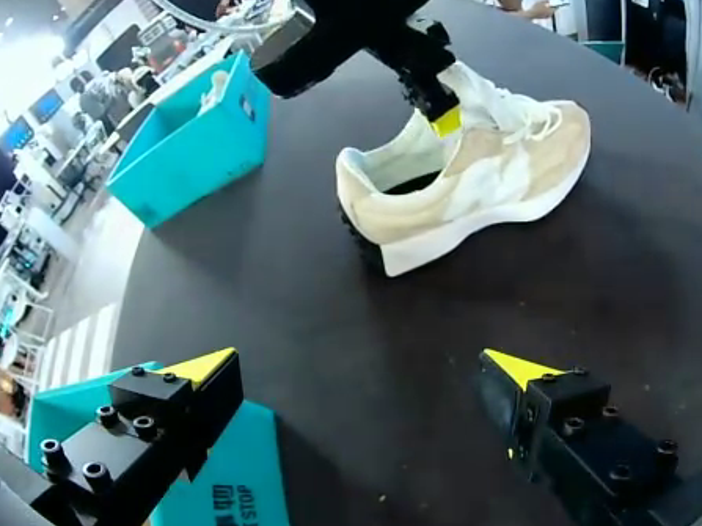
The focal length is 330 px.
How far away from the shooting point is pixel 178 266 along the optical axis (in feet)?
1.602

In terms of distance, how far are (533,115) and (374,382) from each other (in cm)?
27.8

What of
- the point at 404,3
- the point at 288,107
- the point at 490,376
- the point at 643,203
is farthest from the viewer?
the point at 288,107

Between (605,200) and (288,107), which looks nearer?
(605,200)

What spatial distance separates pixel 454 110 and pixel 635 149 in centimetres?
27.3

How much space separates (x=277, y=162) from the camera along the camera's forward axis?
1.745 feet

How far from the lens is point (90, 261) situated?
2685 millimetres

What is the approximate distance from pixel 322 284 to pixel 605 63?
581 mm

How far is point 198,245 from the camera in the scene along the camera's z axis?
1.622 feet

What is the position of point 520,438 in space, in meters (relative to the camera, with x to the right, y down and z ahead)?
(0.044, 0.048, 0.072)

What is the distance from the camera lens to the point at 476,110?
0.230 meters

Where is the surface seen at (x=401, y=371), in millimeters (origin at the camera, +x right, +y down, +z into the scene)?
(42, 93, 272)

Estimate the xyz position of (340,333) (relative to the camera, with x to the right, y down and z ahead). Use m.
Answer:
(-0.011, 0.068, 0.316)

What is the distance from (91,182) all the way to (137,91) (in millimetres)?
1850

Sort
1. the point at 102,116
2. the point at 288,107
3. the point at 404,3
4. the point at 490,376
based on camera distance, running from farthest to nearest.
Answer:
1. the point at 102,116
2. the point at 288,107
3. the point at 404,3
4. the point at 490,376

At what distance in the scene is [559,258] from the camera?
0.859 ft

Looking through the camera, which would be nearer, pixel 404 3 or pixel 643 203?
pixel 404 3

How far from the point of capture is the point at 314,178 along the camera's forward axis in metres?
0.465

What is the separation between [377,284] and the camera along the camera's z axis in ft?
1.080

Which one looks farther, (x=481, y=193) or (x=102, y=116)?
(x=102, y=116)

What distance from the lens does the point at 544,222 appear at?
287 millimetres

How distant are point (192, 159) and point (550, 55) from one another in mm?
657

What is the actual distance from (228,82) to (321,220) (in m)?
0.337
